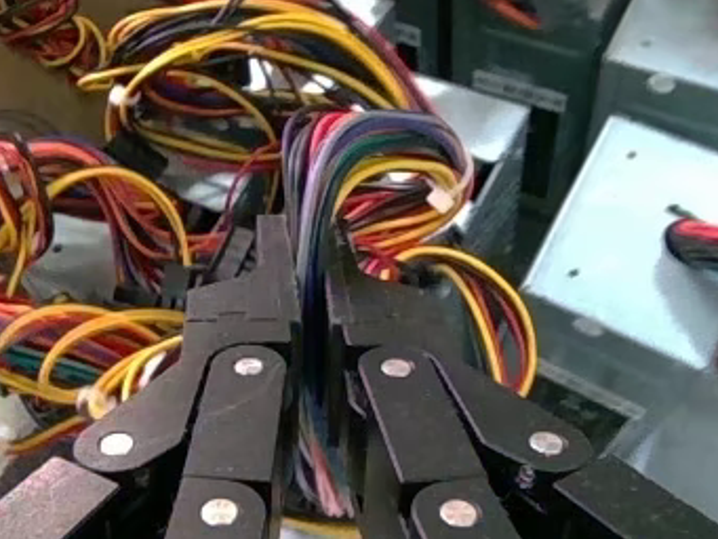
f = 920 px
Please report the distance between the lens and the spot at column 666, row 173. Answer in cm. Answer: 33.8 centimeters
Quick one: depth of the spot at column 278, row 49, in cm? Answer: 28.9 centimeters
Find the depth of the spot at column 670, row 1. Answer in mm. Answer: 382 millimeters
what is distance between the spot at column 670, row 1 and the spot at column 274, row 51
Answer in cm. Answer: 18.1 centimeters
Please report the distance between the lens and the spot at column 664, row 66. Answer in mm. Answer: 366 millimeters
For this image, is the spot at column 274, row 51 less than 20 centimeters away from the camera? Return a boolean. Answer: false
